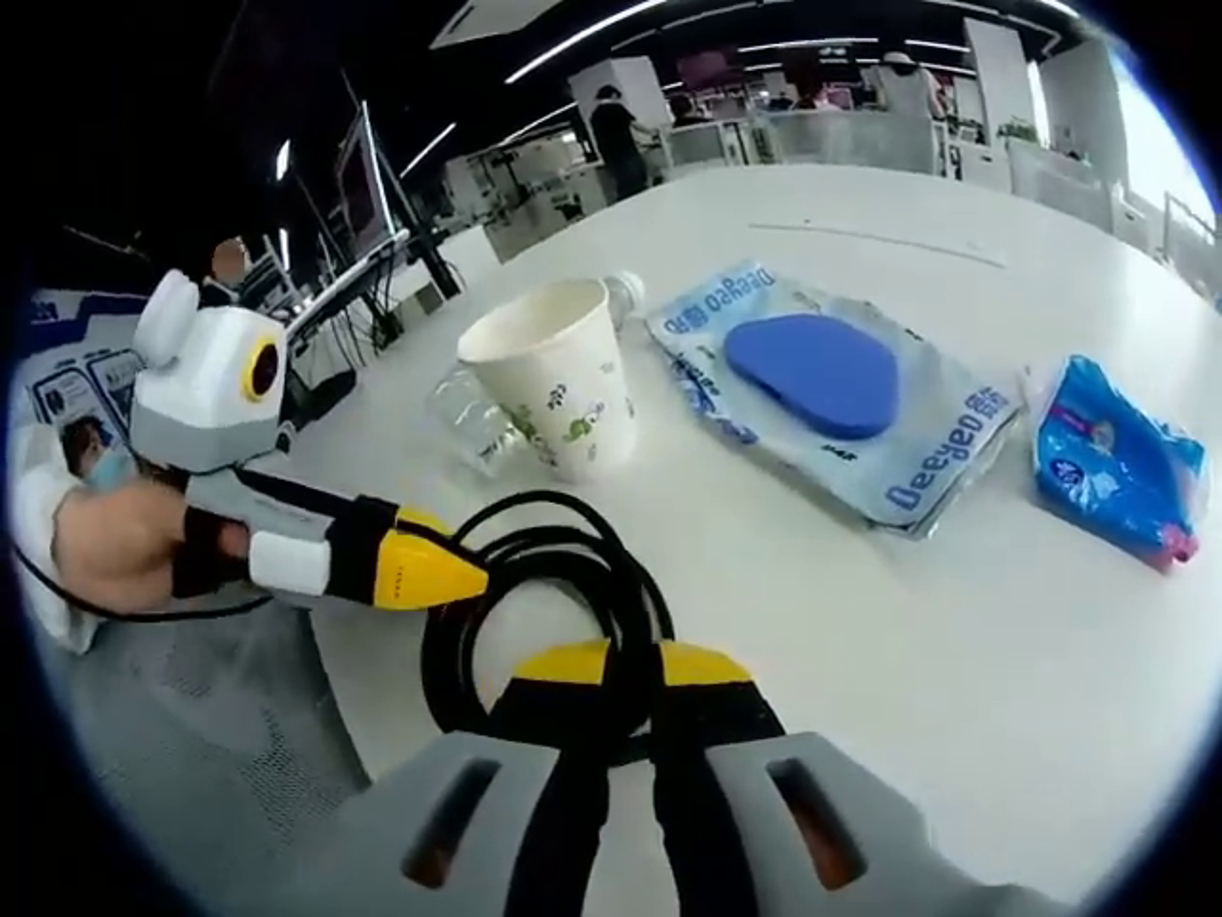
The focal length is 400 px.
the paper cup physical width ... 0.06 m
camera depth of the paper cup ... 0.14 m
